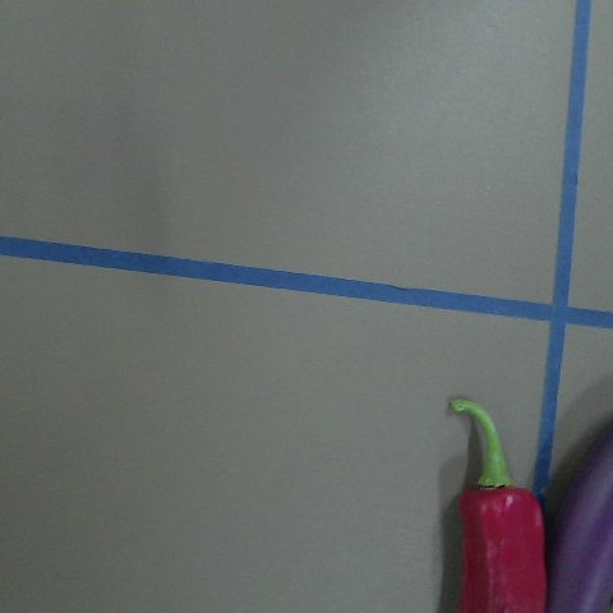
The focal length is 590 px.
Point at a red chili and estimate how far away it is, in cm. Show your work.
Location: (505, 554)
Edges: (460, 507), (539, 504)
Apparent size = √((539 - 460)² + (507 - 504)²) = 79 px
Physical size ≈ 4.2 cm
Distance from the camera = focal length × physical size / apparent size = 590 × 4.2 / 79 = 31.4 cm
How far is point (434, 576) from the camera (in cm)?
34.0
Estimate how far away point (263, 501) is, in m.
0.33
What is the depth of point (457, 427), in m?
0.34
